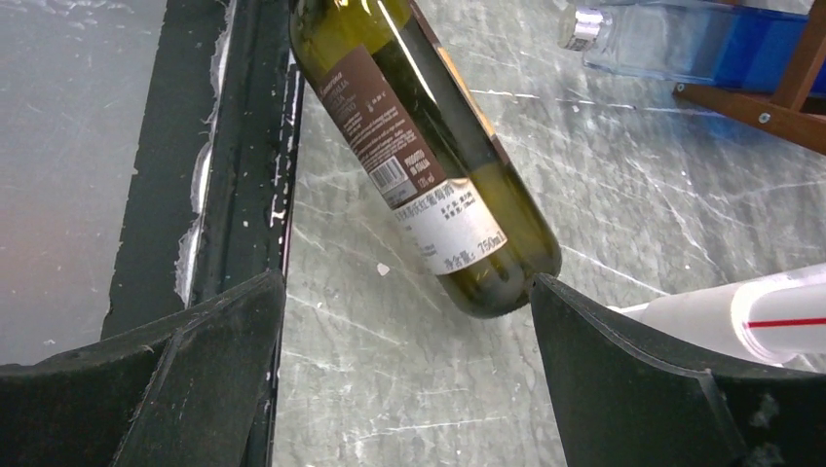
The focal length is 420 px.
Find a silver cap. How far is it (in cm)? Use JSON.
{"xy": [581, 19], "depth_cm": 33.0}
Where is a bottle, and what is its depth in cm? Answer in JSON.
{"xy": [377, 67], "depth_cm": 21.1}
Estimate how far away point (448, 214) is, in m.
0.222
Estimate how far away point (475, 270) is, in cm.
23.1
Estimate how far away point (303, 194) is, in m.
0.340
